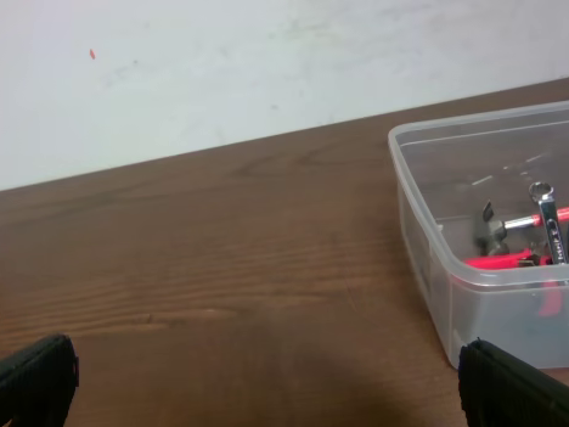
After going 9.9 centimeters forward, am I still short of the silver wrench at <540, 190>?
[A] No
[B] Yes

B

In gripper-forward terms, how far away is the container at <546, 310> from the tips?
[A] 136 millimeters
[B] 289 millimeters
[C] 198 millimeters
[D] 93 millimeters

D

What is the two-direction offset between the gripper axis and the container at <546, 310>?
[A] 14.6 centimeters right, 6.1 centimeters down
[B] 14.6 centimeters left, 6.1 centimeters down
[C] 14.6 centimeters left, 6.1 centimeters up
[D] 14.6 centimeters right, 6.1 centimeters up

A

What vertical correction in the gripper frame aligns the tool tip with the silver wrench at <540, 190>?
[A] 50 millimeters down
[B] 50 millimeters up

A

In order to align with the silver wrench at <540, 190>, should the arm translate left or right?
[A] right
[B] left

A

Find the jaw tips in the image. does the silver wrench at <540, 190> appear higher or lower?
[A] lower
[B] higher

B

